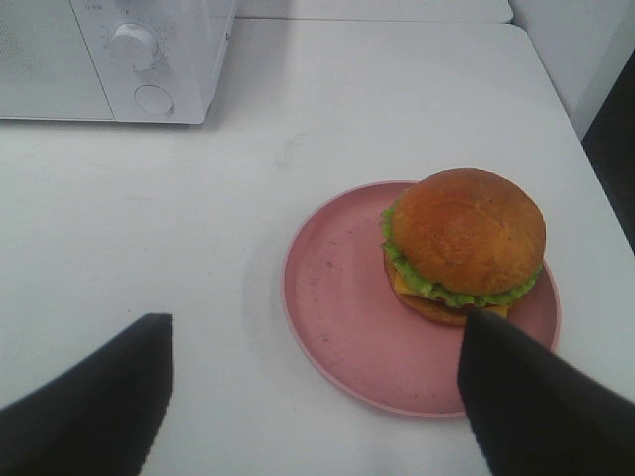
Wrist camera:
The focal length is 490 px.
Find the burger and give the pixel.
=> (466, 243)
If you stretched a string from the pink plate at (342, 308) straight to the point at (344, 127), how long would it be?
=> around 227mm
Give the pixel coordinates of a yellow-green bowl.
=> I can't spot any yellow-green bowl.
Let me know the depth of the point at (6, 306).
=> around 395mm
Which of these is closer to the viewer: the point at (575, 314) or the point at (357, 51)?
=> the point at (575, 314)
